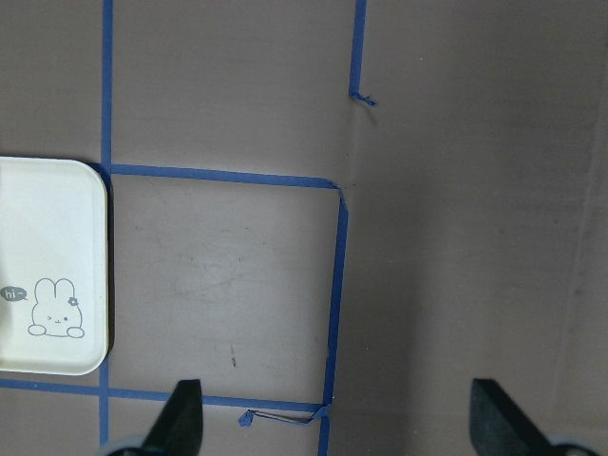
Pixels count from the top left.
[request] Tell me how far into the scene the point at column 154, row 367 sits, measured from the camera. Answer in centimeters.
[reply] approx. 47.0 centimeters
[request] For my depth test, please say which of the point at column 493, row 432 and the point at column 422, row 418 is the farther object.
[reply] the point at column 422, row 418
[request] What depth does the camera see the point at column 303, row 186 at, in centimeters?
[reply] approx. 44.0 centimeters
